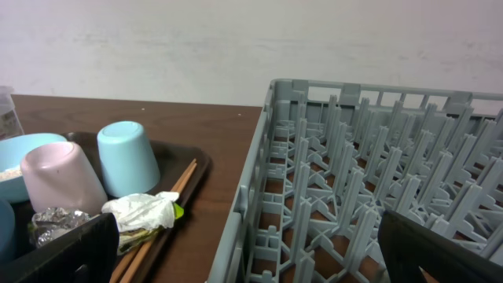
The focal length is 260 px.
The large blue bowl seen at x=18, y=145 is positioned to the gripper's left.
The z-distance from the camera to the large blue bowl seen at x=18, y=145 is three hundred fifty-three millimetres.
